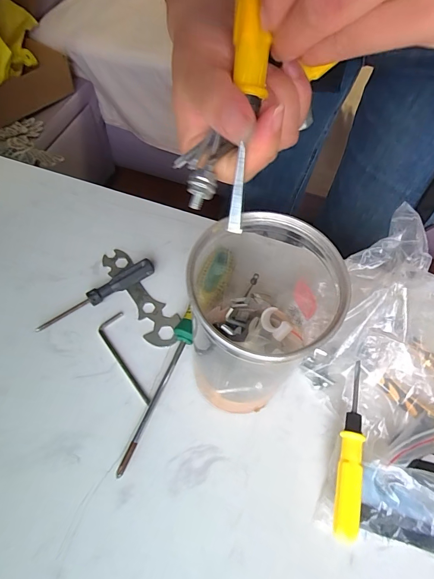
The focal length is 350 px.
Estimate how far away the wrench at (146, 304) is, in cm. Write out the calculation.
Edge pixels: (116, 249), (171, 345)
True size across the view: about 11.7 cm
Size in the image = sqrt((171 - 116)^2 + (345 - 249)^2) = 111 px
Depth = focal length * true size / size in the image = 350 * 11.7 / 111 = 36.9 cm
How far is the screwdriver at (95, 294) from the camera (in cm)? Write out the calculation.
Edge pixels: (35, 330), (153, 263)
True size across the view: about 13.7 cm
Size in the image = sqrt((153 - 35)^2 + (330 - 263)^2) = 136 px
Depth = focal length * true size / size in the image = 350 * 13.7 / 136 = 35.3 cm
